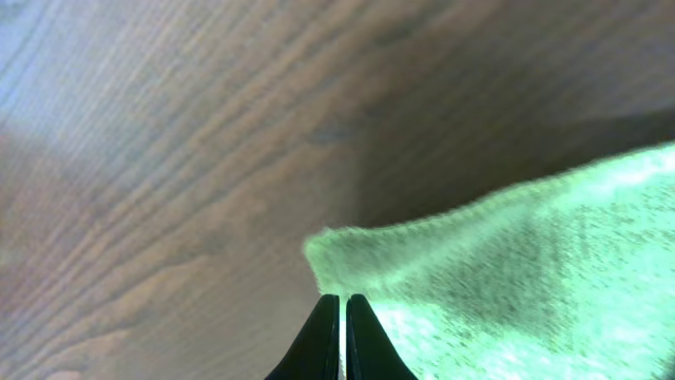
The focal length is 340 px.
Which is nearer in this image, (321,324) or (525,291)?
(321,324)

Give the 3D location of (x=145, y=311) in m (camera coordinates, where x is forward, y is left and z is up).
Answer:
(0.193, 0.110, -0.069)

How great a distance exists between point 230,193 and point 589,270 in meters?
0.136

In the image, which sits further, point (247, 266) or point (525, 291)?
point (247, 266)

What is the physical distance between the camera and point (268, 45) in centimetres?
14.1

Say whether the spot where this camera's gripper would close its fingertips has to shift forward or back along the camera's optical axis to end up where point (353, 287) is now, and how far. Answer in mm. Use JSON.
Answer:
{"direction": "forward", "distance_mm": 32}

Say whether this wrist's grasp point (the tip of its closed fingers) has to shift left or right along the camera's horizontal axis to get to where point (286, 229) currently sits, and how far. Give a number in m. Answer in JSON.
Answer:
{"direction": "left", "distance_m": 0.021}

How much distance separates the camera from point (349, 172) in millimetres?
128

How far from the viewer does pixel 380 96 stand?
121 mm

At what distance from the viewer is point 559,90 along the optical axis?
9.6cm

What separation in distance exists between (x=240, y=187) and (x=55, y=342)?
0.707 feet

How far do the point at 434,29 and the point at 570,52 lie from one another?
0.040 meters

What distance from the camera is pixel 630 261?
3.52 inches

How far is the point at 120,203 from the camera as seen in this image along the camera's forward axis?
0.644ft

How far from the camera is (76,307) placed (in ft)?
0.747

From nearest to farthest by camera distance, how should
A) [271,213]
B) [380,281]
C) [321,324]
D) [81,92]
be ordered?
[321,324] → [380,281] → [271,213] → [81,92]

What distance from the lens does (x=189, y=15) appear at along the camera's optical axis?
161mm

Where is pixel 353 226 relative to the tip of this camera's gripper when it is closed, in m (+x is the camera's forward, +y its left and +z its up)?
(0.033, -0.006, 0.020)

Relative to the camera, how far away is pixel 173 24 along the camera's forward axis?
0.167m

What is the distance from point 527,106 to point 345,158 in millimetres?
62

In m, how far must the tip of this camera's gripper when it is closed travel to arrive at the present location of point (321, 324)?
0.022

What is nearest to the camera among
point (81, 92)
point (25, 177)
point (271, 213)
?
point (271, 213)

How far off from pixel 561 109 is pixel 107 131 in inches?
8.78

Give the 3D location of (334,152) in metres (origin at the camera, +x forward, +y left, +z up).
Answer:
(0.130, 0.002, 0.014)

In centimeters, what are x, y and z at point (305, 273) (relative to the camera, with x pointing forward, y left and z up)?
(14.0, 1.4, -3.4)

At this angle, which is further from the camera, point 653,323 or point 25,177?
point 25,177

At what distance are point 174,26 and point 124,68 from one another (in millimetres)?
44
